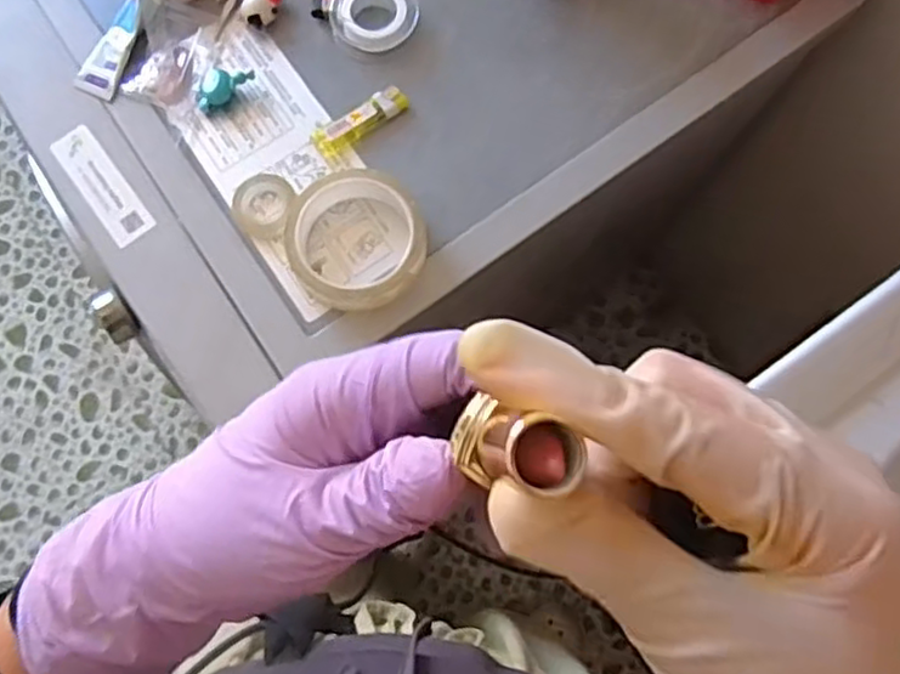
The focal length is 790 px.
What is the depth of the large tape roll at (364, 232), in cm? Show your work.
Opposite edges: (283, 241), (428, 241)
True size ~ 10.1 cm
Size in the image = 428 - 283 = 145 px
Distance from the camera = focal length * true size / size in the image = 790 * 10.1 / 145 = 55.0 cm
